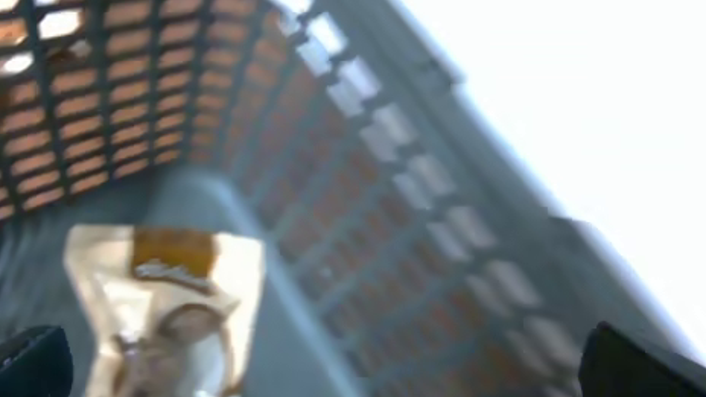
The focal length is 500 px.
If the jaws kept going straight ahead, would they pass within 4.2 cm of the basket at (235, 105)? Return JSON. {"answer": false}
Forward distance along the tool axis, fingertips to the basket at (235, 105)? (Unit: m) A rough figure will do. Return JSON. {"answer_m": 0.29}
